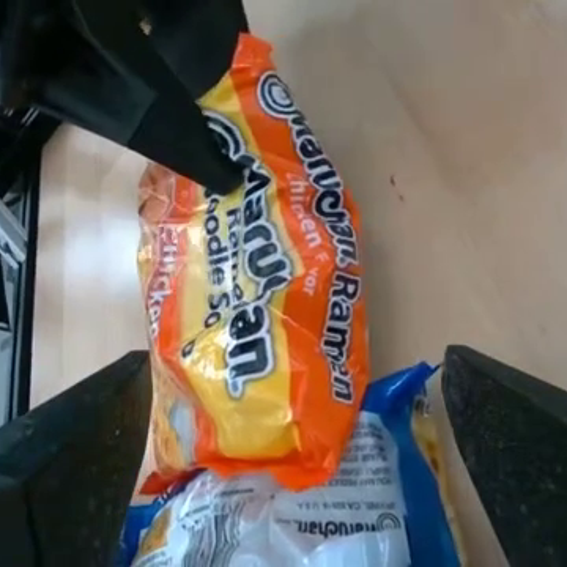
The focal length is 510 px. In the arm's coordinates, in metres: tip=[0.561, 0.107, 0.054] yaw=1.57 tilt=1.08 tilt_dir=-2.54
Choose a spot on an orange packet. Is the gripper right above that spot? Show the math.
Orange packet: pixel (268, 300)
Where the gripper would land: (392, 396)
Gap right in the image: about -0.016 m
Gap up in the image: about 0.024 m
Image right, in the arm's axes = (cos(yaw), sin(yaw)) = (cos(1.57), sin(1.57)) = (0.001, 1.000)
Image up, in the arm's axes = (-sin(yaw), cos(yaw)) = (-1.000, 0.001)
Move = gap right * image right + gap up * image up = -0.016 * (0.001, 1.000) + 0.024 * (-1.000, 0.001) = (-0.024, -0.016) m
Target = tip + move = (0.561, 0.107) + (-0.024, -0.016) = (0.537, 0.091) m
Distance to move = sqrt((-0.024)^2 + (-0.016)^2) = 0.029 m
Lined up (within 0.02 m)? 0.029 >= 0.02, so no
